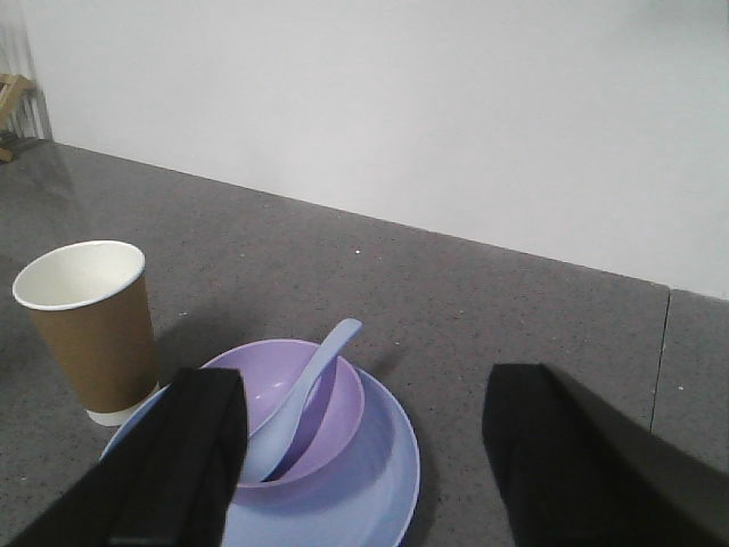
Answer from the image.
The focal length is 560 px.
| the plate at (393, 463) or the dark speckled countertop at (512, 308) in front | plate |
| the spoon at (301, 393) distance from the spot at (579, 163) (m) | 0.379 |
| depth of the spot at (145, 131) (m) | 0.891 |
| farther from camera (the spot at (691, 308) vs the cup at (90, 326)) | spot at (691, 308) |
